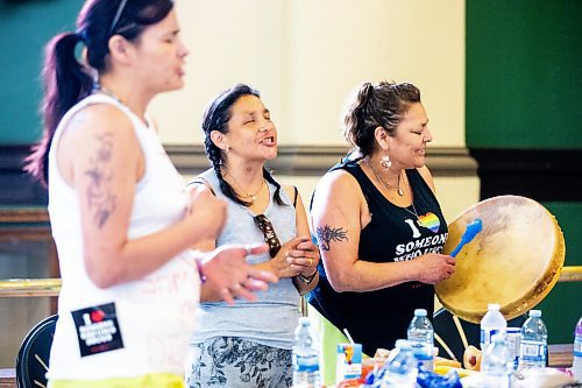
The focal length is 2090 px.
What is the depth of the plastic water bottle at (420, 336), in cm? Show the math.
Endpoints: (419, 308), (422, 370)
Actual span ≈ 15.5 cm
Apparent span = √((422 − 419)² + (370 − 308)²) = 62 px
Depth = focal length × actual span / apparent span = 2090 × 15.5 / 62 = 522.5 cm
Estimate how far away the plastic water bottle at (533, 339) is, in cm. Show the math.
Endpoints: (533, 309), (533, 367)
Actual span ≈ 15.4 cm
Apparent span = 367 − 309 = 58 px
Depth = focal length × actual span / apparent span = 2090 × 15.4 / 58 = 554.9 cm
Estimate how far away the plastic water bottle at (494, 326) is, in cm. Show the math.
Endpoints: (488, 304), (488, 345)
Actual span ≈ 10.5 cm
Apparent span = 345 − 304 = 41 px
Depth = focal length × actual span / apparent span = 2090 × 10.5 / 41 = 535.2 cm
